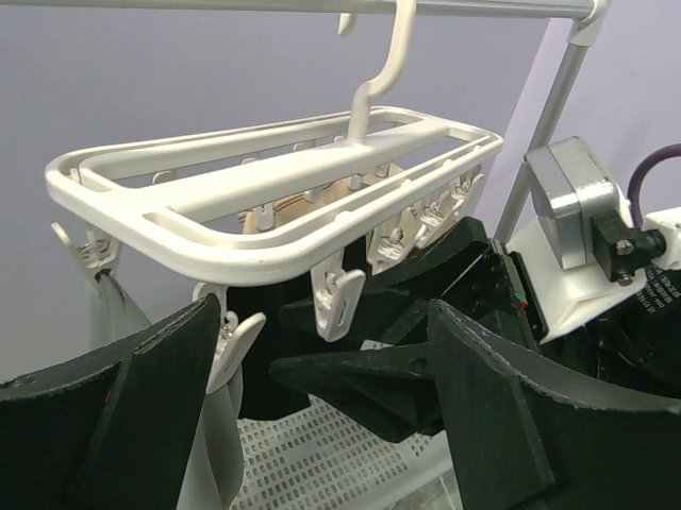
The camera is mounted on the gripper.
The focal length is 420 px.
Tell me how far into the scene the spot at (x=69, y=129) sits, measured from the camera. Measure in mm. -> 431 millimeters
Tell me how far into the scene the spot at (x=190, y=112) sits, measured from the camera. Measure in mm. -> 490 millimeters
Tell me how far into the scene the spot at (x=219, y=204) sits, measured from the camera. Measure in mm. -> 178 millimeters
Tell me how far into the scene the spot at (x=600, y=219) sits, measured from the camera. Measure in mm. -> 153 millimeters
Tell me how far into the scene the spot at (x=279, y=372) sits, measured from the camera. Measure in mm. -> 211 millimeters
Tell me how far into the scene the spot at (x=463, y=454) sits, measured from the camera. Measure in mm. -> 106 millimeters
